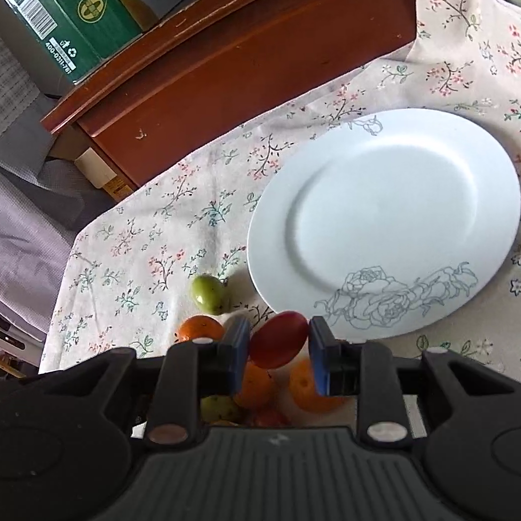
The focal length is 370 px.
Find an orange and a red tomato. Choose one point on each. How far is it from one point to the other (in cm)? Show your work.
Orange: at (305, 396), depth ≈ 18.9 cm
Red tomato: at (277, 342), depth ≈ 13.6 cm
Offset in the image plane ≈ 5.0 cm
Depth offset = 18.9 − 13.6 = 5.3 cm
Distance = √(offset in the image plane² + depth offset²) = √(5.0² + 5.3²) = 7.3 cm
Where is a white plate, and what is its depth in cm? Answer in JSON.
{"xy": [391, 218], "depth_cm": 25.3}
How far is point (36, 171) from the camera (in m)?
0.539
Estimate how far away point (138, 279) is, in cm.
36.7
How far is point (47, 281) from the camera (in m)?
0.624
